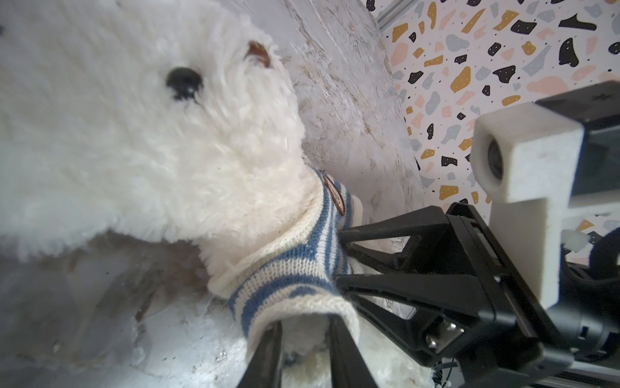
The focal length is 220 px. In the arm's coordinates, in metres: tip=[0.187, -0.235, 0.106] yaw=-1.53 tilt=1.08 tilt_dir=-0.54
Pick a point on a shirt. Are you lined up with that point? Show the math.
Shirt: pixel (285, 268)
Where the gripper would land if lowered straight down: (208, 316)
Error right in the image: about -0.002 m
Error up in the image: about 0.025 m
Image right, in the arm's axes = (cos(yaw), sin(yaw)) = (cos(-1.53), sin(-1.53)) = (0.041, -0.999)
Image up, in the arm's axes = (-sin(yaw), cos(yaw)) = (0.999, 0.041)
Move = error right * image right + error up * image up = -0.002 * (0.041, -0.999) + 0.025 * (0.999, 0.041) = (0.025, 0.003) m
Goal = tip + move = (0.187, -0.235) + (0.025, 0.003) = (0.212, -0.232) m
Distance to move = sqrt(0.025^2 + 0.003^2) = 0.025 m
Lined up (within 0.02 m)? 0.025 >= 0.02, so no
